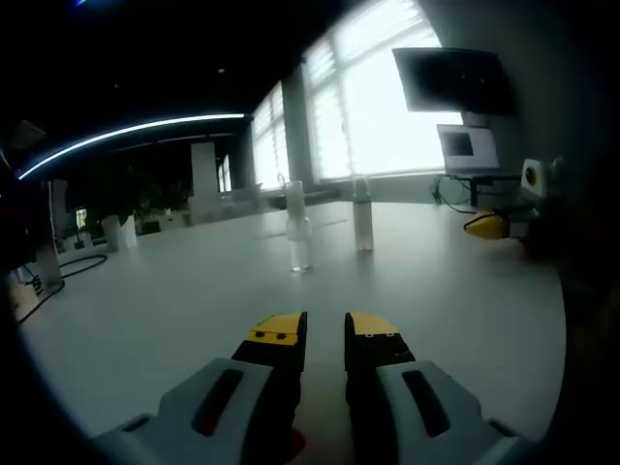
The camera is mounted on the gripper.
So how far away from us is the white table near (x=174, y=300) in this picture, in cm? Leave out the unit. 20.4
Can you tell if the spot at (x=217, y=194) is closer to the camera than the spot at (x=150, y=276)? no
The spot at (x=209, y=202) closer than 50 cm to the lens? no
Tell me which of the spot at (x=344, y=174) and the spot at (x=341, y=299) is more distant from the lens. spot at (x=344, y=174)
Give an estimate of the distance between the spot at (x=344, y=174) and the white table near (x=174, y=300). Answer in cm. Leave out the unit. 198.6
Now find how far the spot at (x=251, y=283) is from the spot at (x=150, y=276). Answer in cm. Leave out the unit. 21.6
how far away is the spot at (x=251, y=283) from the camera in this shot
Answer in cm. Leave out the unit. 25.7
